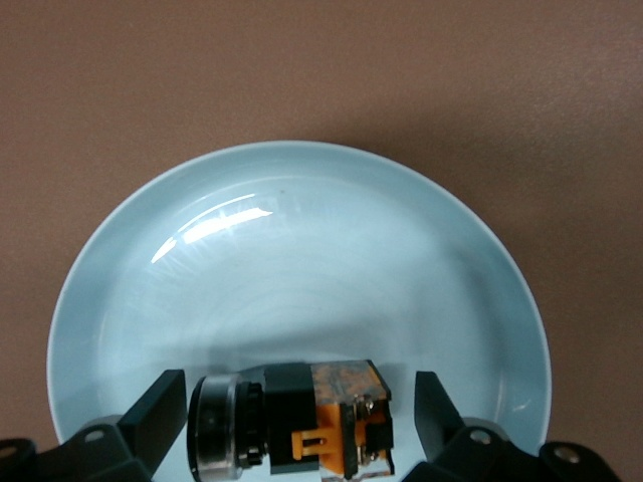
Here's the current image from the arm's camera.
alignment move for the plate seen at 288,250? In cm, please. No need to be exact. Write numbers in words.
Answer:
left: zero centimetres; up: six centimetres
